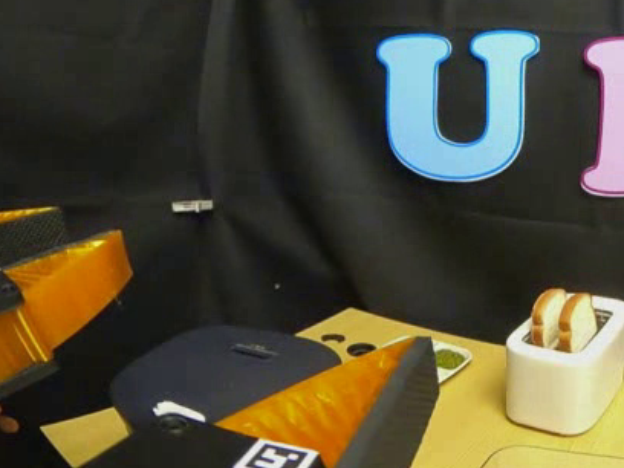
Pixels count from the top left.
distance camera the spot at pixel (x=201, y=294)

1103 mm

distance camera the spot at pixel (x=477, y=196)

882 mm

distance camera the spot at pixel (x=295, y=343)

561 mm

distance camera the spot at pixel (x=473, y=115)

847 mm

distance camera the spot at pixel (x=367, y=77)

960 mm

